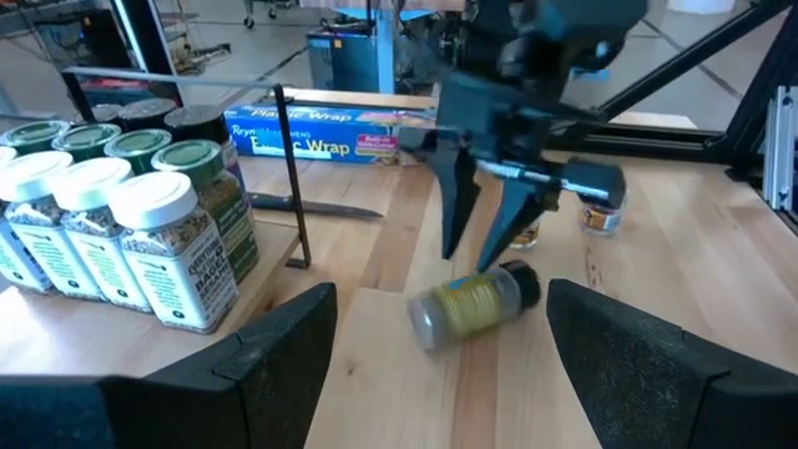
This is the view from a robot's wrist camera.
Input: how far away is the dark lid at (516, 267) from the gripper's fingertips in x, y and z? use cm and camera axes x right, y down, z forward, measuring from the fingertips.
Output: 8.5, 1.3, 22.5
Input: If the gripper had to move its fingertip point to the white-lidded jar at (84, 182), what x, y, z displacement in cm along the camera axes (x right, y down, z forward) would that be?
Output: -20.4, -4.7, 13.5
